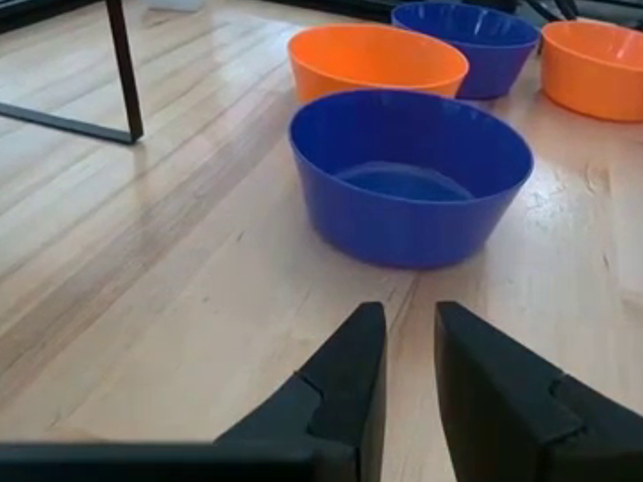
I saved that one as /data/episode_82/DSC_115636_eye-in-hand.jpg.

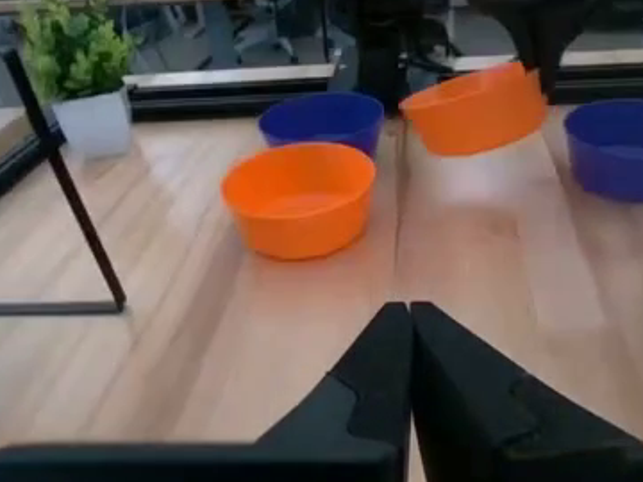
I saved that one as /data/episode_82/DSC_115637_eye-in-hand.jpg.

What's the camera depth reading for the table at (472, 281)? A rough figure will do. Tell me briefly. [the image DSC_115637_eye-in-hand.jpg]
393 millimetres.
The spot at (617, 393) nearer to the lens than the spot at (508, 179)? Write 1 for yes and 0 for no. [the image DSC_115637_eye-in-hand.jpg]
1
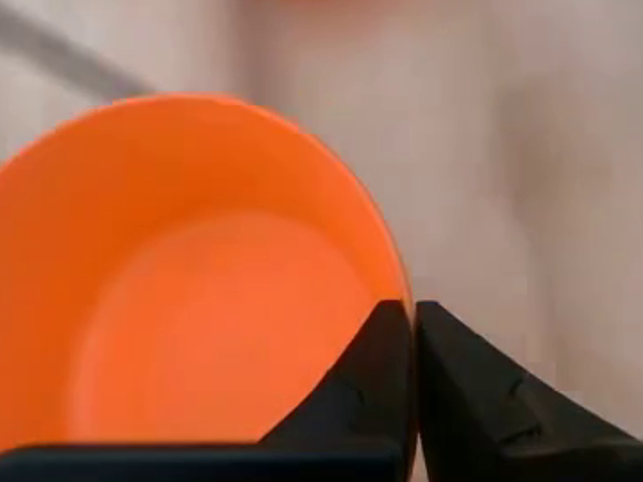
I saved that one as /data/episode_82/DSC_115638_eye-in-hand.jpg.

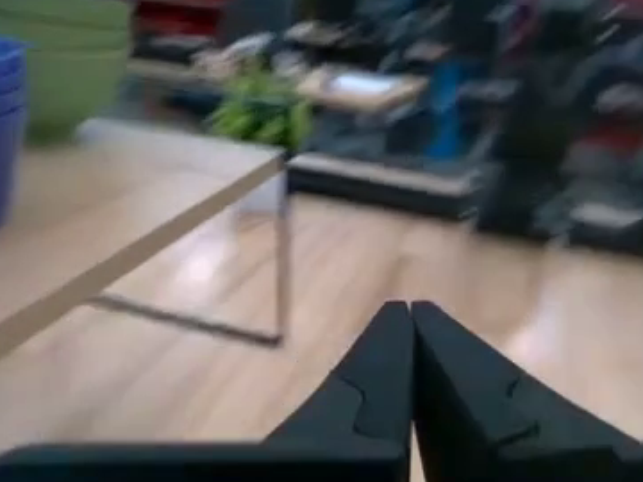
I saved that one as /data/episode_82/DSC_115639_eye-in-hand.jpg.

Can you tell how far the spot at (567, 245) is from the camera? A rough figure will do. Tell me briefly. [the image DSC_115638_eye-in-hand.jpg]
About 254 millimetres from the camera.
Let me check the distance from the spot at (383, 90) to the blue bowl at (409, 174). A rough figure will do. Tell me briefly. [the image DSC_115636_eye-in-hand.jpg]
Roughly 51 millimetres in a straight line.
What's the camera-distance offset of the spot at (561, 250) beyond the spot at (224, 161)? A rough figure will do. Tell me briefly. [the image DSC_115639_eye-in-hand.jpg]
Estimated 307 millimetres.
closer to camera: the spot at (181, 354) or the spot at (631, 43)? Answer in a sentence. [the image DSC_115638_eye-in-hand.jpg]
The spot at (181, 354) is nearer.
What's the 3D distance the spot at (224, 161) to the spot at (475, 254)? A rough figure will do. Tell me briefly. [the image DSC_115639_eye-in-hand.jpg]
Looks like 368 millimetres.
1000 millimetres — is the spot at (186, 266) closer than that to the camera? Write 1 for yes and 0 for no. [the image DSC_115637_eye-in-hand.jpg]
1
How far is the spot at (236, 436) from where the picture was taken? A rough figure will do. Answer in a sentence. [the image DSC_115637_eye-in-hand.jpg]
The depth is 312 millimetres.
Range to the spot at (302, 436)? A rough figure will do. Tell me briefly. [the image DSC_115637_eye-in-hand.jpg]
Somewhere near 61 millimetres.
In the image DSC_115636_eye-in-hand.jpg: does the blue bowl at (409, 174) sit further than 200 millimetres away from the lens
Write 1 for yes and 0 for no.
1
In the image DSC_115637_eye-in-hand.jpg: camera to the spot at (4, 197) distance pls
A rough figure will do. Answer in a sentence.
It's about 582 millimetres away.
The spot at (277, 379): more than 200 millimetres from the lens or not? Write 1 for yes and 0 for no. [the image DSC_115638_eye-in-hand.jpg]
0
